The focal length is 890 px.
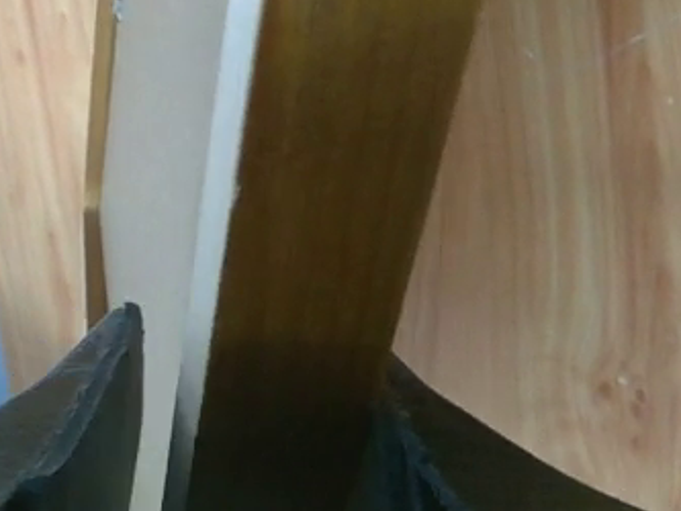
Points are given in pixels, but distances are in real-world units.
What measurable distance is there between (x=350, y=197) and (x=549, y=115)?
8.20 inches

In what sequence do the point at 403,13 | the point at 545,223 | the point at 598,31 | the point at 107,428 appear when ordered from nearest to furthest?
the point at 403,13 < the point at 107,428 < the point at 598,31 < the point at 545,223

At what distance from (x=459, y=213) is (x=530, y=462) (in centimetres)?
22.6

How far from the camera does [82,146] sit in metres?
0.456

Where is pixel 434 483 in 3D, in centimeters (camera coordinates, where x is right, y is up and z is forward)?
(0.8, -2.0, 8.0)

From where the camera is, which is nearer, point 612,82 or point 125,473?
point 125,473

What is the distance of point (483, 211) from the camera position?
30.4cm

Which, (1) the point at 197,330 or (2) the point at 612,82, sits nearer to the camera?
(1) the point at 197,330

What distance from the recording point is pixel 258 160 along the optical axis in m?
0.080

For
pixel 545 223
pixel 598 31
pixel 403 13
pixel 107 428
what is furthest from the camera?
pixel 545 223

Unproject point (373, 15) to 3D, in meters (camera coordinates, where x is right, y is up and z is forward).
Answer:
(0.003, 0.021, 0.076)

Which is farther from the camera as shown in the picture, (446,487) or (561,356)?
(561,356)

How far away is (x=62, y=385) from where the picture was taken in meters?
0.103

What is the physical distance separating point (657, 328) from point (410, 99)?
216mm

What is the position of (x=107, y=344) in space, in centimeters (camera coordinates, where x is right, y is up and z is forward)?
(-3.2, -1.2, 11.8)

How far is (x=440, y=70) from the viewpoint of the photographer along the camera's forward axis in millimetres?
81

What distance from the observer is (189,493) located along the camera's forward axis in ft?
0.320

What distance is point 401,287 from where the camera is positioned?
9.2cm

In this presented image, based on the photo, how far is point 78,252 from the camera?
0.486m

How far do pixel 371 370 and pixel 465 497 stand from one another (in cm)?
2.3

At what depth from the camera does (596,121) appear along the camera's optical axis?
0.887 feet

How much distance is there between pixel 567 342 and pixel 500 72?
0.090 metres

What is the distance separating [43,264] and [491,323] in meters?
0.306
